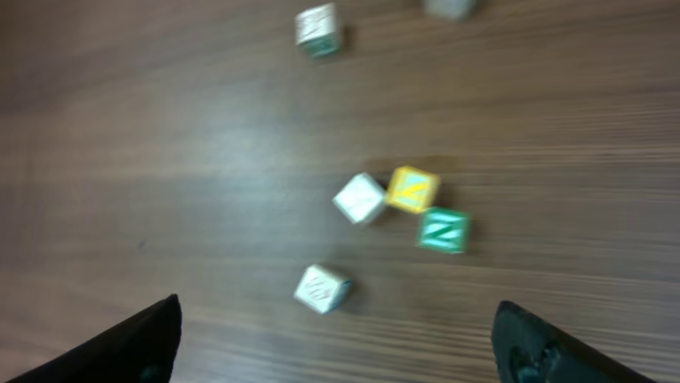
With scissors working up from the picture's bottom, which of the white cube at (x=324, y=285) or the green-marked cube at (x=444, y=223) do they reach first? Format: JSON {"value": "the white cube"}
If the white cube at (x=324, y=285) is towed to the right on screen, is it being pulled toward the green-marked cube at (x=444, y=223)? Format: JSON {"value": "yes"}
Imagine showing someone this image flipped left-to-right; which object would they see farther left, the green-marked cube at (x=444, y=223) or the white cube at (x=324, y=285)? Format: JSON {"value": "the green-marked cube"}
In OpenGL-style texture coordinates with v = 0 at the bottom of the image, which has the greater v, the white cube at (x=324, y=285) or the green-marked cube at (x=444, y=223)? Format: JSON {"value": "the green-marked cube"}
